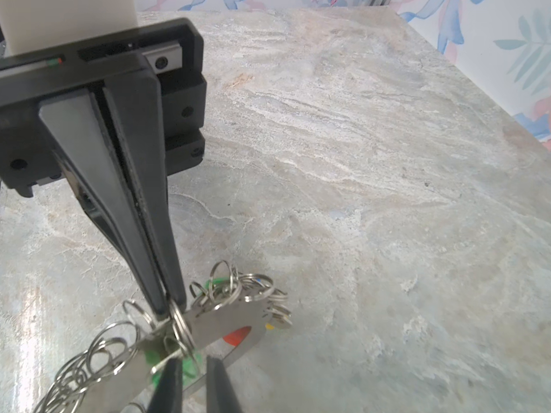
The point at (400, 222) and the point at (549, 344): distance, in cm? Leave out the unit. 14.5
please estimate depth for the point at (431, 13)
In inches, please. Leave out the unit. 26.4
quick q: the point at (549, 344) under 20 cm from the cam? Nope.
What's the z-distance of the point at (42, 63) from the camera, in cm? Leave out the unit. 9.6
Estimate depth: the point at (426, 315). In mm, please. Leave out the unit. 320
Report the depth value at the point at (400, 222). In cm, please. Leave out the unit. 37.5
